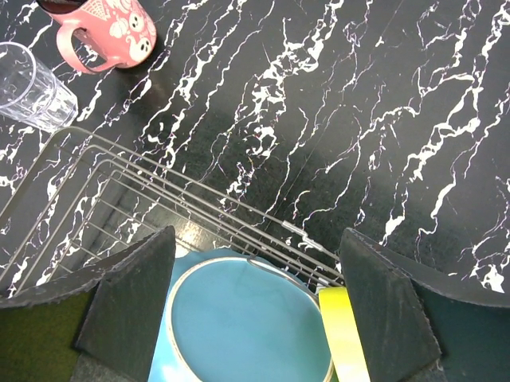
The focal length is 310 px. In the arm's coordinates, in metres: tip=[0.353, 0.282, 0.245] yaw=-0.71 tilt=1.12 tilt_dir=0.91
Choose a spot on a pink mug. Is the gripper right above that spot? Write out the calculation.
Pink mug: at (117, 28)
Spot straight below the gripper: (276, 257)
Offset right in the image ~ -0.181 m
Offset up in the image ~ 0.269 m
Image right, in the arm's axes = (cos(yaw), sin(yaw)) = (cos(-0.71), sin(-0.71)) = (0.758, -0.652)
Image up, in the arm's axes = (-sin(yaw), cos(yaw)) = (0.652, 0.758)
Move = offset right * image right + offset up * image up = -0.181 * (0.758, -0.652) + 0.269 * (0.652, 0.758) = (0.038, 0.322) m
Target = tip + move = (0.353, 0.282) + (0.038, 0.322) = (0.391, 0.604) m
Distance to move = sqrt(0.038**2 + 0.322**2) = 0.324 m
Lined up (within 0.02 m)? 0.324 >= 0.02, so no
